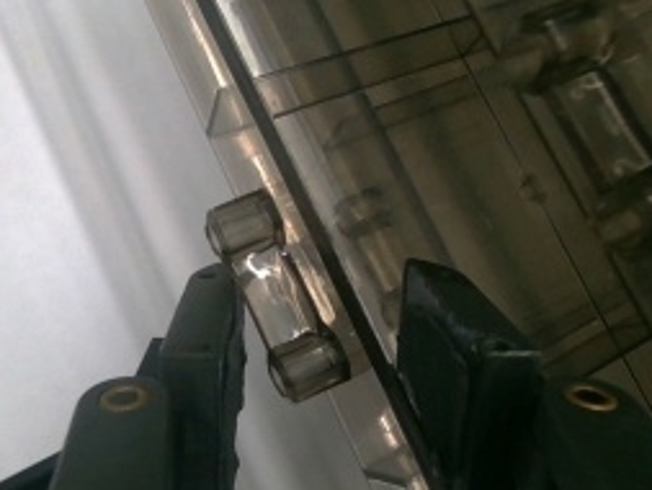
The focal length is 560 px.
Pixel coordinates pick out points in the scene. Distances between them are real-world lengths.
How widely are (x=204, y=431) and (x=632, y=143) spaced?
0.066m

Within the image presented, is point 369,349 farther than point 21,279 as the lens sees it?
No

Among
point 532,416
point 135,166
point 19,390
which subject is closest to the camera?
point 532,416

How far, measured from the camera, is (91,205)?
0.138m

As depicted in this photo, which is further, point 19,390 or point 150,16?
point 150,16

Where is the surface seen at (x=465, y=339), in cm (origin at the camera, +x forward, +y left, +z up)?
(7.1, -1.7, -1.2)

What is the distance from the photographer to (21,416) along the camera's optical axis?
0.120m

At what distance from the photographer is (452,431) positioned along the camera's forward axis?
73 millimetres

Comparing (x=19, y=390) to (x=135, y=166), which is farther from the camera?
(x=135, y=166)

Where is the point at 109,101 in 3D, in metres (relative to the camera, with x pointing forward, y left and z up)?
(0.147, 0.058, 0.038)

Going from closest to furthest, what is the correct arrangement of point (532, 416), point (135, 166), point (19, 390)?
point (532, 416)
point (19, 390)
point (135, 166)

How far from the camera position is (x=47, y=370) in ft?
0.408

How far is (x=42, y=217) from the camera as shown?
0.133 metres

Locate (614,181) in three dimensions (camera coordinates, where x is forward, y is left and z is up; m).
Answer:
(0.077, -0.037, 0.008)

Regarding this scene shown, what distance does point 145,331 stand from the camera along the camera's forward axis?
13.3 centimetres

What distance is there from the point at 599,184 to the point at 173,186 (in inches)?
4.03

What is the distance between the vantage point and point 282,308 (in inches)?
3.48

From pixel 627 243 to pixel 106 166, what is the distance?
118 mm

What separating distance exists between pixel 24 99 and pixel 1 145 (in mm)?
14

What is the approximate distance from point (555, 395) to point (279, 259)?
0.044 m

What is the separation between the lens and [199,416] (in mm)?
67

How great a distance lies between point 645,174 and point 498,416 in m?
0.037

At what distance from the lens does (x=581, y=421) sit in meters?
0.063
